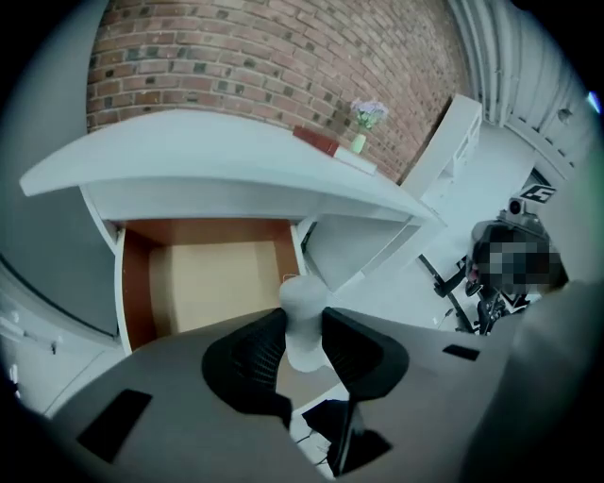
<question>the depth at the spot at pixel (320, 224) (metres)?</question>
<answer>about 1.067 m</answer>
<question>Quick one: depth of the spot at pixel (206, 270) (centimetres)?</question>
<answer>about 28.2 cm</answer>
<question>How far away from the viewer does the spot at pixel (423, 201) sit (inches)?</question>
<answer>about 48.7 in</answer>
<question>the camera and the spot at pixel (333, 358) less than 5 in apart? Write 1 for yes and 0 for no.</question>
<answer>1</answer>
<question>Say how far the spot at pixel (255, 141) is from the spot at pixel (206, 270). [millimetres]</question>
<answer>about 280 mm</answer>
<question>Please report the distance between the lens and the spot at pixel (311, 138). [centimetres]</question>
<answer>about 36.5 cm</answer>
